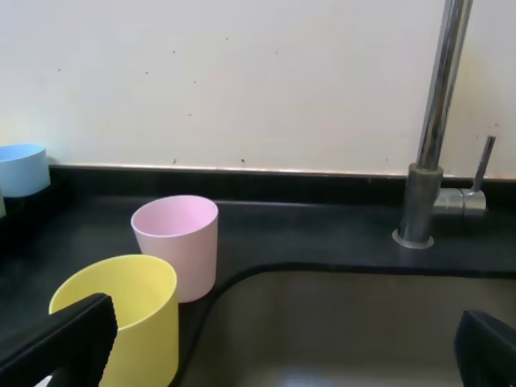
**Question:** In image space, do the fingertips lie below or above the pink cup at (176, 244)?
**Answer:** Below.

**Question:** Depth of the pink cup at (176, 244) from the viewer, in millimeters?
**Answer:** Roughly 290mm.

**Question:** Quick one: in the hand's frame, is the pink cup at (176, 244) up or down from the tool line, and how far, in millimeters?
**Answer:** Down 95mm.

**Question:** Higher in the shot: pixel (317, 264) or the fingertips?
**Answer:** Pixel (317, 264).

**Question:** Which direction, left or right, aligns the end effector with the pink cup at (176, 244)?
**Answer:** Left.

